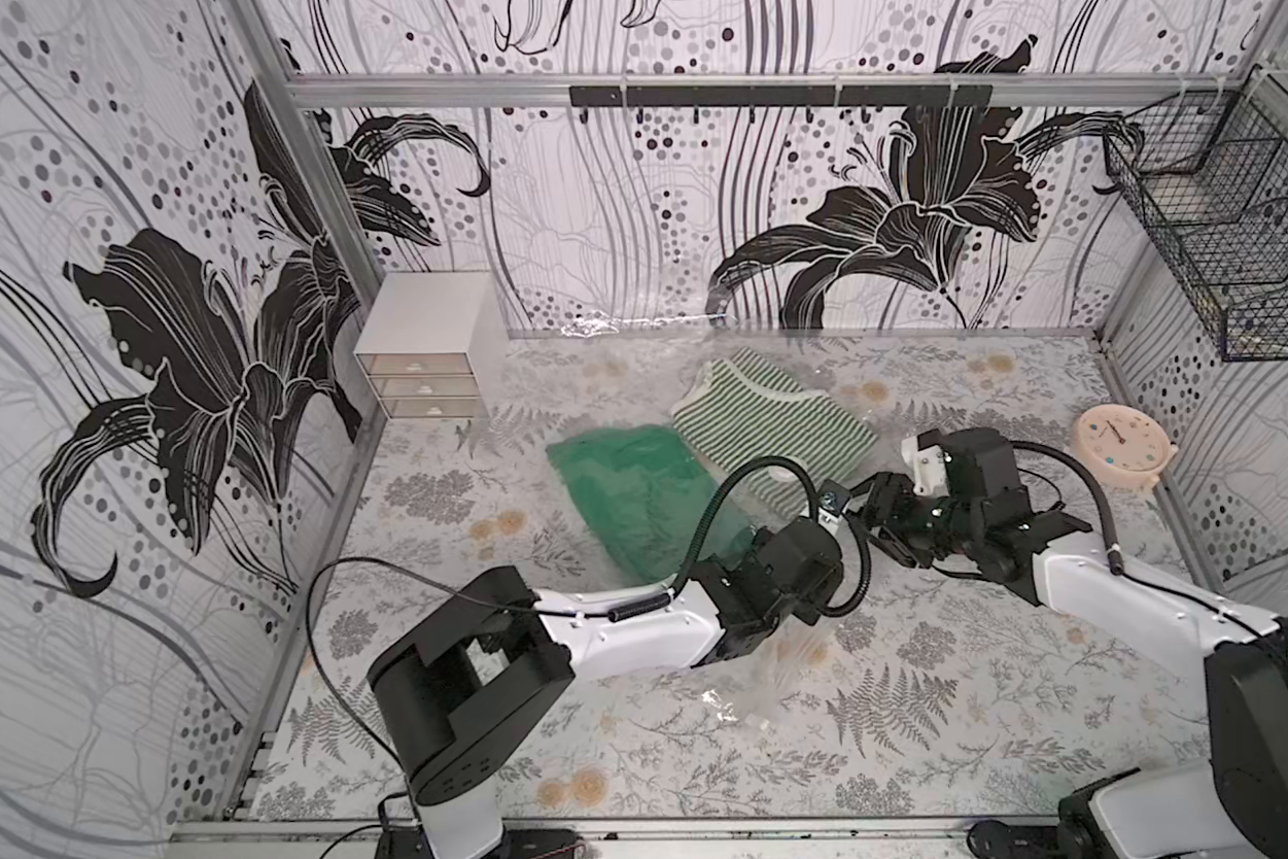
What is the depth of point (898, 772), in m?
0.813
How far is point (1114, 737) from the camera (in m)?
0.836
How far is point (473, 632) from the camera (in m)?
0.523
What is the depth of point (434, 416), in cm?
111.1
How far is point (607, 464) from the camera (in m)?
1.035
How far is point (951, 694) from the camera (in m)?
0.863
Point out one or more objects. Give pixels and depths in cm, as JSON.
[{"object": "white three-drawer organizer", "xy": [430, 344], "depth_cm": 102.5}]
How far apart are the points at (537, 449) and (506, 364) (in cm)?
17.6
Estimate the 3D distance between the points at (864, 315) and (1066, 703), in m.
0.647
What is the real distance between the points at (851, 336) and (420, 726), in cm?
92.6
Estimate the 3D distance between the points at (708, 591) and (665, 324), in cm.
69.4
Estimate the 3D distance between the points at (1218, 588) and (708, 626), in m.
0.779
